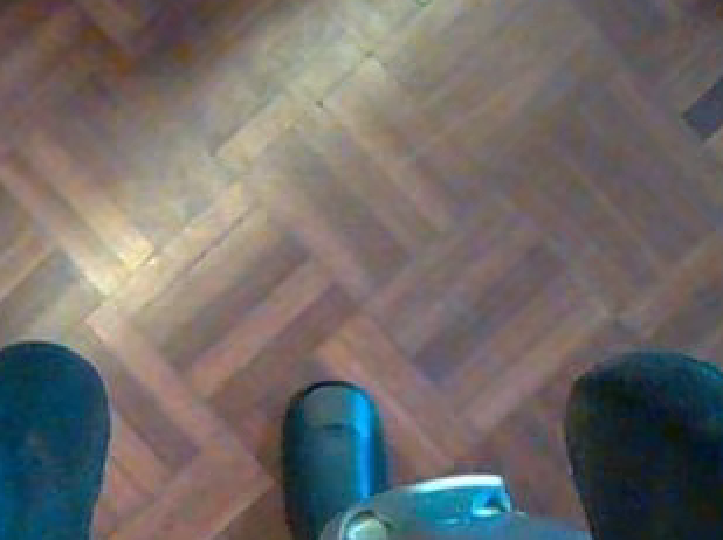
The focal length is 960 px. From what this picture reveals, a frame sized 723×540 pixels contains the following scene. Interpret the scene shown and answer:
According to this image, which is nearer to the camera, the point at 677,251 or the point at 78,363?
the point at 78,363

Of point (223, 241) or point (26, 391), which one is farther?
point (223, 241)

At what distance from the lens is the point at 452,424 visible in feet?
2.141

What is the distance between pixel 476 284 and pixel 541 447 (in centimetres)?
12.1

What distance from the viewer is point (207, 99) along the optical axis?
25.94 inches

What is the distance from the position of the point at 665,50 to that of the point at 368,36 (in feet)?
0.668

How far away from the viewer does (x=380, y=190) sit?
2.172ft

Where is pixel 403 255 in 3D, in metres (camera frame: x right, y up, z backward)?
(0.027, 0.008, -0.660)

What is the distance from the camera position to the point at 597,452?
10.1 cm

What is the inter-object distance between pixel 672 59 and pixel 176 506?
1.504ft

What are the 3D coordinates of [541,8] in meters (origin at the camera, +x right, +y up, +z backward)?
(0.121, 0.177, -0.679)

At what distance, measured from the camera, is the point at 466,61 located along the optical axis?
0.673m

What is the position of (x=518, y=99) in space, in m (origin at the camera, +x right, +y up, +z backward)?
(0.105, 0.115, -0.674)

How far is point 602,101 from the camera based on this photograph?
26.70 inches

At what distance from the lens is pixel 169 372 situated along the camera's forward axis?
643 millimetres

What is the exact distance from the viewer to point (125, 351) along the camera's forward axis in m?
0.643

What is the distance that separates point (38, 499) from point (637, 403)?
0.056 metres

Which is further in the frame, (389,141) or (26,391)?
(389,141)

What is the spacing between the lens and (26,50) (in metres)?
0.656

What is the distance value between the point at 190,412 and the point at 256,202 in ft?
0.498

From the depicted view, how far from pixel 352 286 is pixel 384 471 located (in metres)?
0.127
